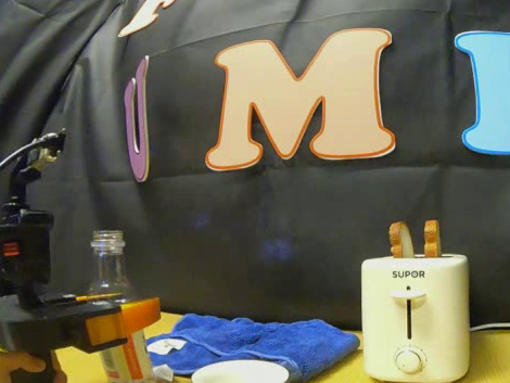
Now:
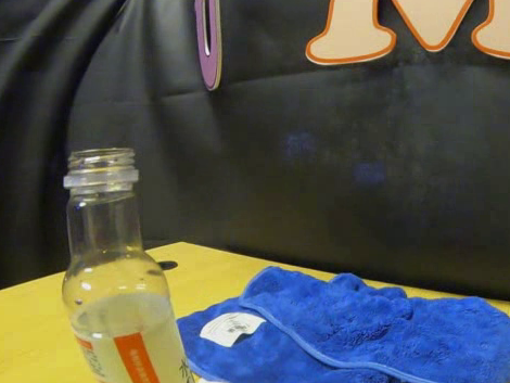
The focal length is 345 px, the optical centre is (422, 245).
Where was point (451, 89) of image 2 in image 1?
[299, 184]
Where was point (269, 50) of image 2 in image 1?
[182, 154]
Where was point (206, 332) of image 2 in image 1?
[150, 348]
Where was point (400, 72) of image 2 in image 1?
[267, 174]
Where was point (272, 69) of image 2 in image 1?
[184, 170]
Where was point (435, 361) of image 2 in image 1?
[280, 347]
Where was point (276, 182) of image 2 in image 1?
[190, 253]
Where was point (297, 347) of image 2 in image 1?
[206, 350]
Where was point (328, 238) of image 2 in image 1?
[228, 293]
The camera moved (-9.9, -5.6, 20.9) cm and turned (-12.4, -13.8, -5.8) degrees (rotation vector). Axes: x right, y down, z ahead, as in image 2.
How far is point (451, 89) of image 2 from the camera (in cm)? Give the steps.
Match in image 1: (299, 184)
Lens distortion: too large to triangulate
Estimated depth ~ 38.3 cm
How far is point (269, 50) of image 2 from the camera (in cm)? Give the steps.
Match in image 1: (182, 154)
Lens distortion: too large to triangulate
Estimated depth ~ 41.6 cm
